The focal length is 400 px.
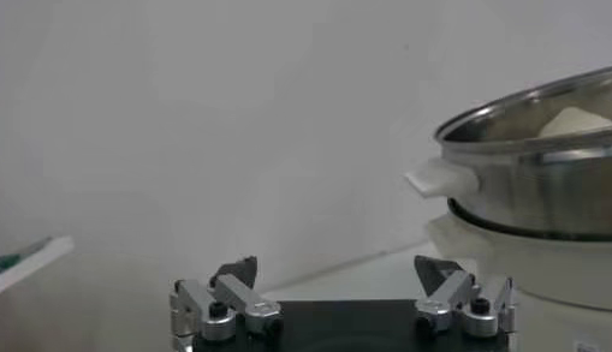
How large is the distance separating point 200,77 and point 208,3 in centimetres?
11.4

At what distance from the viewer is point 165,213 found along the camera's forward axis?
26.78 inches

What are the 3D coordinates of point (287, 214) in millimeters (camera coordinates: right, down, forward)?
(-30, 65, 675)

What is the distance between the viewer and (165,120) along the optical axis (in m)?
0.648

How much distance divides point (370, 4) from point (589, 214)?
0.465 m

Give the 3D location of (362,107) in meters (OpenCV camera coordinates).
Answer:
(0.092, -0.110, 0.634)

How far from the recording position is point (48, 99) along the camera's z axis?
0.646 metres

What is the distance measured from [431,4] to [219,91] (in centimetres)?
35.8

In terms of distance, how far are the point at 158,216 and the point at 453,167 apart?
0.522 m

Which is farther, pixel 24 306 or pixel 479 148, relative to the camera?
pixel 24 306

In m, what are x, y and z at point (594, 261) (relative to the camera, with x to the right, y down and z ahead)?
(0.192, 0.057, 0.256)

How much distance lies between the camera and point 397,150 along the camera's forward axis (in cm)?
64.8

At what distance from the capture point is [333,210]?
0.672 meters

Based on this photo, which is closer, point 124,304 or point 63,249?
point 63,249

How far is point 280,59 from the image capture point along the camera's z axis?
0.622 meters

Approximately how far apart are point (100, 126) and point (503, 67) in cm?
65.9

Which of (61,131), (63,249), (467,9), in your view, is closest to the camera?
(63,249)

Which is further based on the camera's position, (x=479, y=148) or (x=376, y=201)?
(x=376, y=201)

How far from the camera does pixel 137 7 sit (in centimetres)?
61.3

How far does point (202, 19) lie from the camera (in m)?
0.613

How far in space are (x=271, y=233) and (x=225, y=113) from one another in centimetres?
21.6

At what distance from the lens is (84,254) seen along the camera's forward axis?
0.699m

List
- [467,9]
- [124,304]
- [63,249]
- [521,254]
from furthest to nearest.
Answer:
[124,304]
[467,9]
[63,249]
[521,254]
